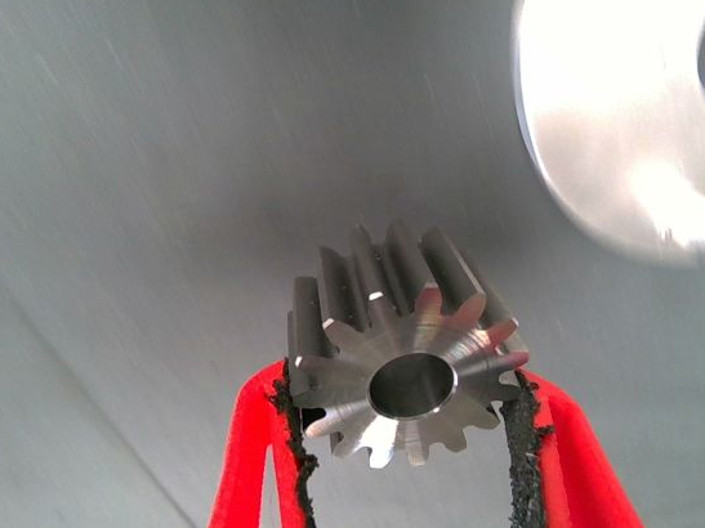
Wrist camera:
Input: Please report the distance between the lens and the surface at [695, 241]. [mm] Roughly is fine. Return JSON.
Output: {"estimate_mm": 150}
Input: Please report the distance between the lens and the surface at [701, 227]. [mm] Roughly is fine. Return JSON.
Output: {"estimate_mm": 147}
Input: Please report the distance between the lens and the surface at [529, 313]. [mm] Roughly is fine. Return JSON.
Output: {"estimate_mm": 169}
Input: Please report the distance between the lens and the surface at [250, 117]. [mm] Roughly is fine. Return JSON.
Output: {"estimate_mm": 127}
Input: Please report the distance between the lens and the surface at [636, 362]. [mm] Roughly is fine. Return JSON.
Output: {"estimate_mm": 188}
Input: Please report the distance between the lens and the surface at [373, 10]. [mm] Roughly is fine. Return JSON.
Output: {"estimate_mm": 117}
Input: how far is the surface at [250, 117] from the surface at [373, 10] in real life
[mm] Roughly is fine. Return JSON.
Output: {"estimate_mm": 39}
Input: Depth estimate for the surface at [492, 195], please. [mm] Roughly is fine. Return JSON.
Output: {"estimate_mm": 143}
